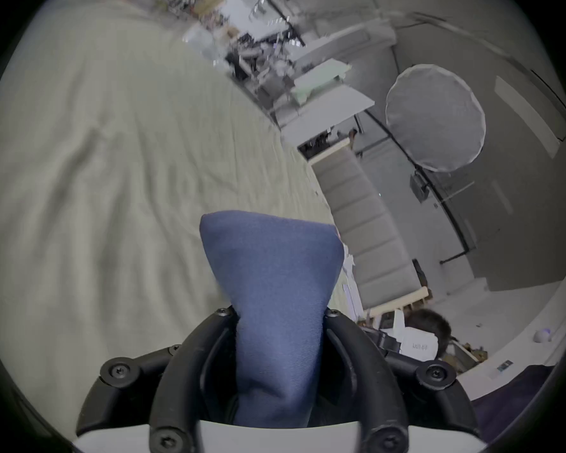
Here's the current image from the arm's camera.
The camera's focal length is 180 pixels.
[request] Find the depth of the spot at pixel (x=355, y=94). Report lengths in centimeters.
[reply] 258.6
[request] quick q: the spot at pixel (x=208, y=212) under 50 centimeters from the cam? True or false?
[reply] true
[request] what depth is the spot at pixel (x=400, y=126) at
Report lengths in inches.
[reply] 44.0
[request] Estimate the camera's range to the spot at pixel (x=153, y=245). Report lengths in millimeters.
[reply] 170
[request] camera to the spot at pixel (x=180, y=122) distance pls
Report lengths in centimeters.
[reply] 28.9
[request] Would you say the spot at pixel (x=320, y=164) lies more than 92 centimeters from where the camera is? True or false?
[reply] true
